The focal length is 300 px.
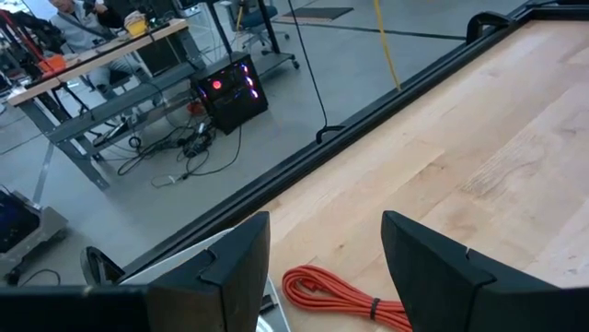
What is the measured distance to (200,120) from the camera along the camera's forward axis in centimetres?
274.8

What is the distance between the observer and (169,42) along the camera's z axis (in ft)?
7.998

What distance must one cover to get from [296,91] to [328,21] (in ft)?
6.614

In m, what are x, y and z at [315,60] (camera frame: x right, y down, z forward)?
(0.201, -1.202, 3.296)

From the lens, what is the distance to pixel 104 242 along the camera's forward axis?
6.363ft

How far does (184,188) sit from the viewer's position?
212.7 centimetres

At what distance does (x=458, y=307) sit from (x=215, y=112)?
2551 mm

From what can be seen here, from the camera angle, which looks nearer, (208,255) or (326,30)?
(208,255)

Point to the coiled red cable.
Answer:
(345, 295)

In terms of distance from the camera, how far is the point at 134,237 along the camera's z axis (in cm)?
187.8

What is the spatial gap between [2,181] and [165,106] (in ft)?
7.370

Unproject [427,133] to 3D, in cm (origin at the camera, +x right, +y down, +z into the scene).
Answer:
(18.5, -5.1, 42.1)

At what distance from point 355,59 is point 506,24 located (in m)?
2.585

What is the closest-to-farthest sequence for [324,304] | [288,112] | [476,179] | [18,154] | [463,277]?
[463,277] < [324,304] < [476,179] < [288,112] < [18,154]

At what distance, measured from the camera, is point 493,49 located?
54.8 cm

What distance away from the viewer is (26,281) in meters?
1.859

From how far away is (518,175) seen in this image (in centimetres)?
32.2

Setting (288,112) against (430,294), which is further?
(288,112)
